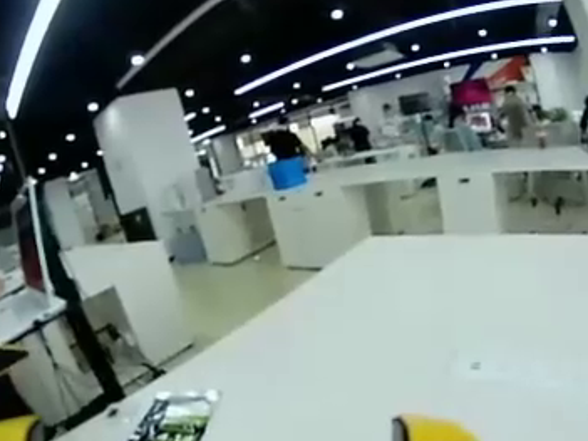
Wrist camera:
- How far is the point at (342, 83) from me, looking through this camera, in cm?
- The depth is 583.2 centimetres.
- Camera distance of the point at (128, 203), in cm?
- It's about 441.5 centimetres away.
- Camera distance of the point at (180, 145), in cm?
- The point at (180, 145) sits about 456.0 centimetres away.
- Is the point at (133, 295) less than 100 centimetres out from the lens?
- No
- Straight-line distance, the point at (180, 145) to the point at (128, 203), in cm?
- It comes to 108.3 centimetres.
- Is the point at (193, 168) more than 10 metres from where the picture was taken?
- No
